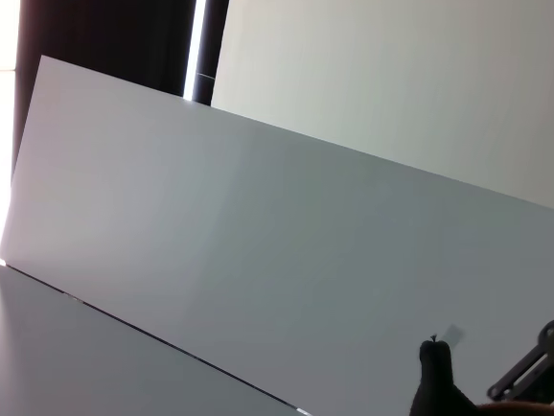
In terms of distance to the camera, which is greater: the spot at column 401, row 344 or the spot at column 1, row 241?
The spot at column 1, row 241.
In terms of distance to the camera, which is greater: the spot at column 253, row 329 or the spot at column 535, row 5?
The spot at column 535, row 5.
Need depth of the spot at column 519, row 172 from the camera. Report lengths in m. Round it.
2.3 m.
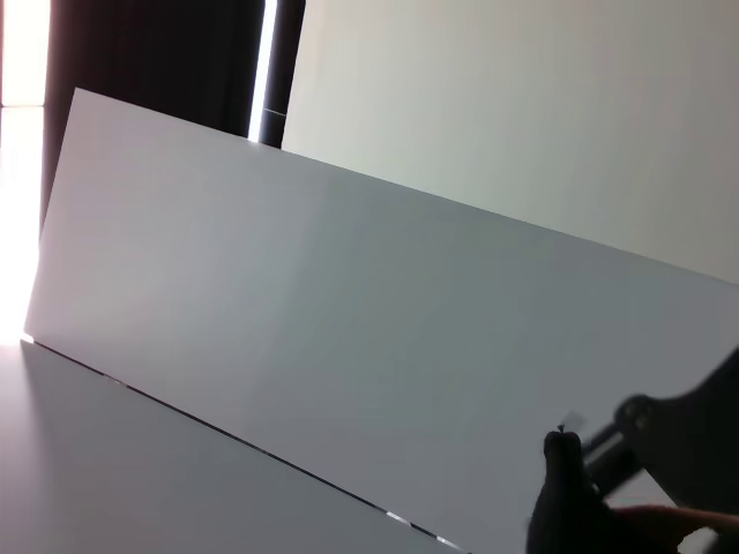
In terms of distance to the camera, which is greater: the spot at column 286, row 496 or the spot at column 614, row 204?
The spot at column 614, row 204.
In terms of distance to the camera, which is greater: the spot at column 681, row 150 or the spot at column 570, row 334?
The spot at column 681, row 150.
Need depth of the spot at column 244, row 461 from the camera. Report lengths in m. Round it.
0.9 m.
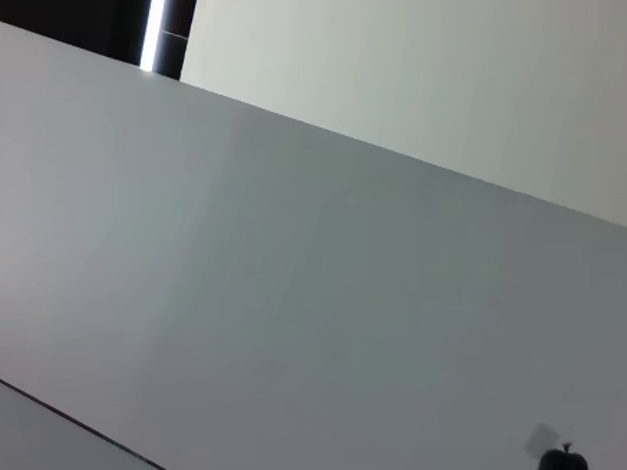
In terms of distance to the camera, which is greater: the spot at column 111, row 3 or the spot at column 547, row 228?
The spot at column 111, row 3.
In terms of distance to the camera, which is greater: the spot at column 131, row 204 or the spot at column 343, row 102?
The spot at column 343, row 102.
Need depth of the spot at column 498, row 298 from the camera. Report lengths in m. Round it.
0.8 m.
